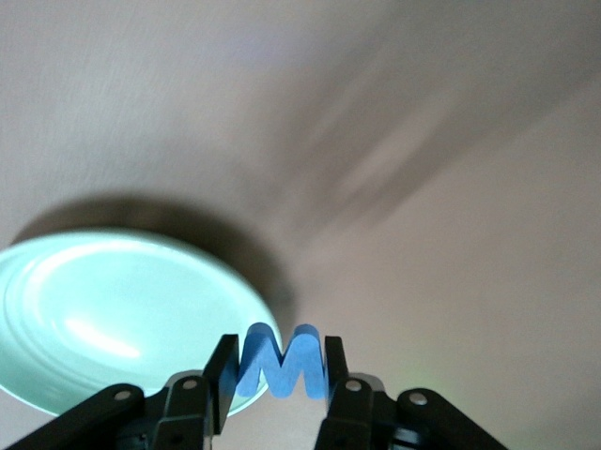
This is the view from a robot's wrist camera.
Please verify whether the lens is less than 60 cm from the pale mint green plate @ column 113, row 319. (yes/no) Yes.
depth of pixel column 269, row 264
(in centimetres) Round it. 24 cm.
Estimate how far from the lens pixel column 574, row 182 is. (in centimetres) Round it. 22 cm.
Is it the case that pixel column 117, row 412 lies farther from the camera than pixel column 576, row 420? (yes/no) No.
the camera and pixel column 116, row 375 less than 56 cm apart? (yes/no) Yes.
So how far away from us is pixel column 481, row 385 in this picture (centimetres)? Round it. 34 cm.
